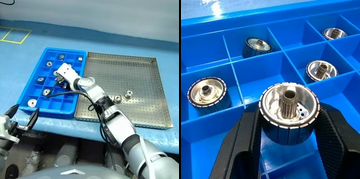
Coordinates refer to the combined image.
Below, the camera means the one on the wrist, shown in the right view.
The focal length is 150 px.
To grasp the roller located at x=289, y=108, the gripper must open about 3.2 centimetres.
